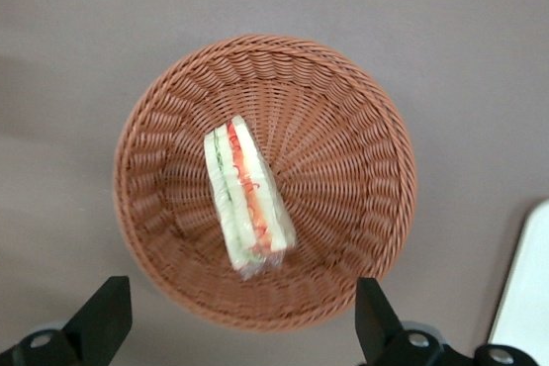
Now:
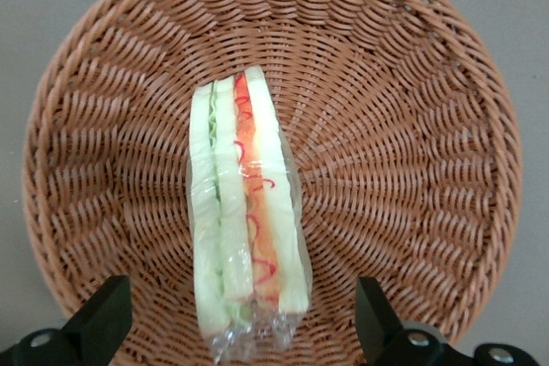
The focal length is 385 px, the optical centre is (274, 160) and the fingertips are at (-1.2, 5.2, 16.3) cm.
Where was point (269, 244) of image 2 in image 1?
[261, 218]
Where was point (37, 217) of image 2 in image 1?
[122, 209]
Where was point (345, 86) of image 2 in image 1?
[297, 113]
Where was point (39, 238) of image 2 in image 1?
[124, 223]
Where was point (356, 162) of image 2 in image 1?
[314, 159]
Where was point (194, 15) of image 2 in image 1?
[194, 92]
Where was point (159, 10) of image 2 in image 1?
[173, 96]
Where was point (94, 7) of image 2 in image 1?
[137, 104]
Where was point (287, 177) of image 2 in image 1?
[265, 180]
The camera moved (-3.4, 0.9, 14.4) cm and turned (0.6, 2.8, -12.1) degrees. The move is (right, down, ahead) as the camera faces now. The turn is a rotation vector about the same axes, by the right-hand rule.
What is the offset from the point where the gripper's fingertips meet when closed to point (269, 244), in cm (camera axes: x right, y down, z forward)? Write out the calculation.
Same point in image 1: (261, 218)
Lens distortion: small
Without the rotation = (261, 218) rotated by (-0.6, -2.8, 12.1) degrees = (230, 216)
Disparity in x = 230 - 269 = -39 px
Pixels from centre = 230 - 274 = -44 px
Depth = (focal length * move right - pixels from centre * move ahead) / disparity = (385 * (-3.4) - (-44) * 14.4) / (-39) = (-1309 - (-633.6)) / (-39) = -675.4 / (-39) = 17.3 cm
Right of the camera = (x - centre x) * depth / focal length = (269 - 274) * 17.3 / 385 = -0.2 cm
Down from the camera = (y - centre y) * depth / focal length = (244 - 160) * 17.3 / 385 = 3.8 cm
Offset = (right, down, depth) - fingertips = (-0.2, 3.8, 17.3) - (-1.2, 5.2, 16.3) = (1.0, -1.4, 1.0) cm
Is that point where the fingertips would close? maybe
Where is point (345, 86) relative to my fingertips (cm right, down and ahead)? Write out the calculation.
Same point in image 1: (297, 113)
Lens distortion: small
Without the rotation = (297, 113) rotated by (-0.6, -2.8, 12.1) degrees = (287, 121)
Disparity in x = 287 - 345 = -58 px
Pixels from centre = 287 - 274 = 13 px
Depth = (focal length * move right - pixels from centre * move ahead) / disparity = (385 * (-3.4) - 13 * 14.4) / (-58) = (-1309 - 187.2) / (-58) = -1496.2 / (-58) = 25.8 cm
Right of the camera = (x - centre x) * depth / focal length = (345 - 274) * 25.8 / 385 = 4.8 cm
Down from the camera = (y - centre y) * depth / focal length = (86 - 160) * 25.8 / 385 = -5.0 cm
Offset = (right, down, depth) - fingertips = (4.8, -5.0, 25.8) - (-1.2, 5.2, 16.3) = (6.0, -10.2, 9.5) cm
Is that point where the fingertips would close? no
